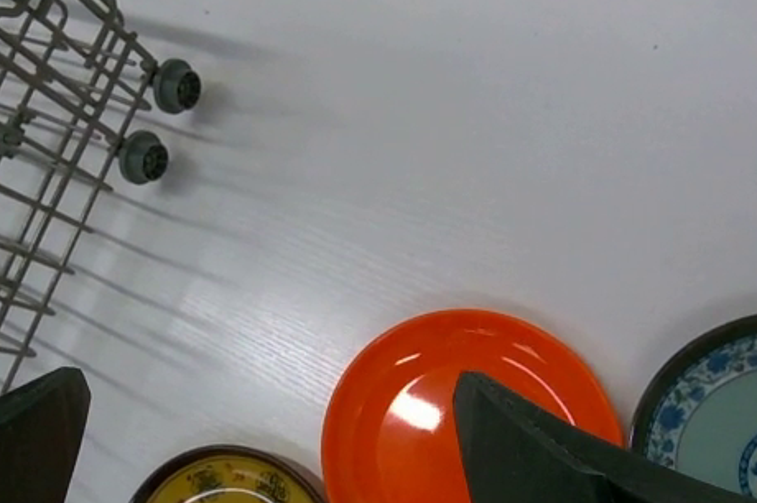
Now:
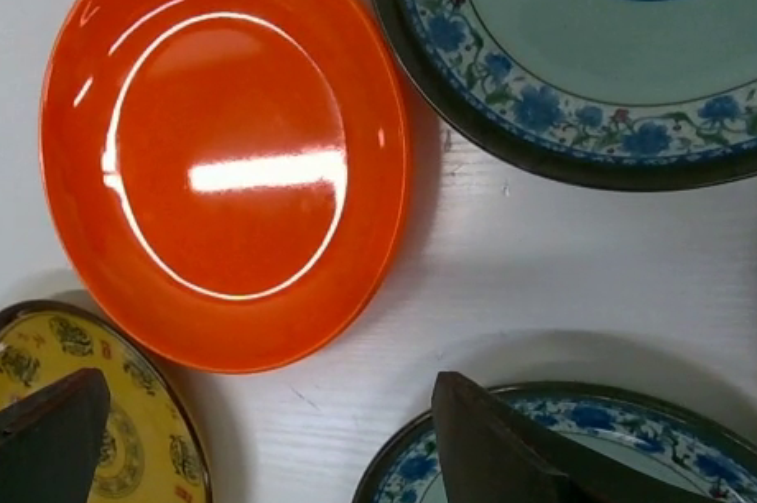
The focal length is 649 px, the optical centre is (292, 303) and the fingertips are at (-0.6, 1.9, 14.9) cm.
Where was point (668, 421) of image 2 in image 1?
out of view
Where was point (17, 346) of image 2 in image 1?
[216, 470]
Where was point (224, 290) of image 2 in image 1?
out of view
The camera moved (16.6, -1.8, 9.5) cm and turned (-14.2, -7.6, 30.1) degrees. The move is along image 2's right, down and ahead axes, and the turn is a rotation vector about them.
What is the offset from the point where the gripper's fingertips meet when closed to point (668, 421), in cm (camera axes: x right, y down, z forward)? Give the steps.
In image 1: out of view, so can't triangulate
Estimated depth ≈ 17.9 cm
Right of the camera = (x - centre x) × depth / focal length = (668 - 292) × 17.9 / 649 = 10.4 cm
Down from the camera = (y - centre y) × depth / focal length = (421 - 303) × 17.9 / 649 = 3.3 cm
Offset = (right, down, depth) - fingertips = (10.4, 3.3, 17.9) - (-0.6, 1.9, 14.9) = (11.0, 1.4, 3.0) cm
Between the fingers? no
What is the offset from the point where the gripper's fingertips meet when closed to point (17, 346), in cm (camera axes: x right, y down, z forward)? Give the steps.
In image 1: (216, 470)
Lens distortion: small
Corrected for the turn = (216, 470) rotated by (14.2, 7.6, -30.1) degrees = (350, 306)
Shift in x = 350 - 17 = 333 px
Pixels from centre = 350 - 292 = 58 px
Depth = (focal length × move right - pixels from centre × move ahead) / shift = (649 × 16.6 - 58 × 9.5) / 333 = (10773.4 - 551) / 333 = 10222.4 / 333 = 30.7 cm
Right of the camera = (x - centre x) × depth / focal length = (17 - 292) × 30.7 / 649 = -13.0 cm
Down from the camera = (y - centre y) × depth / focal length = (346 - 303) × 30.7 / 649 = 2.0 cm
Offset = (right, down, depth) - fingertips = (-13.0, 2.0, 30.7) - (-0.6, 1.9, 14.9) = (-12.4, 0.1, 15.8) cm
Between the fingers? no
